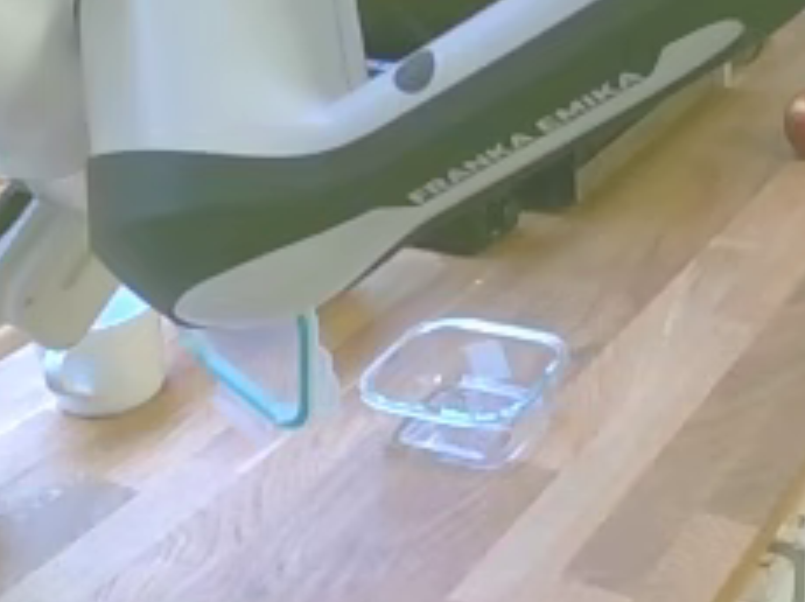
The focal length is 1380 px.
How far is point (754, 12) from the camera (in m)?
0.39
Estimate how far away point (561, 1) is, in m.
0.38
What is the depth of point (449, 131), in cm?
40.1
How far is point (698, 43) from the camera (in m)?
0.40
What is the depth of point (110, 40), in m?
0.45
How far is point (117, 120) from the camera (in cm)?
44.2
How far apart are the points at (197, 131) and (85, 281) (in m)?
0.23
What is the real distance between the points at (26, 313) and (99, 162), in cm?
17.6
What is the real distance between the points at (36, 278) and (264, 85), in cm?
21.1
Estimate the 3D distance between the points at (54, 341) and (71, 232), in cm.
6.6
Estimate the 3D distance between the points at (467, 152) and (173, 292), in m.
0.11
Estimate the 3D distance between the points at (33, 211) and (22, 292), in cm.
3.5
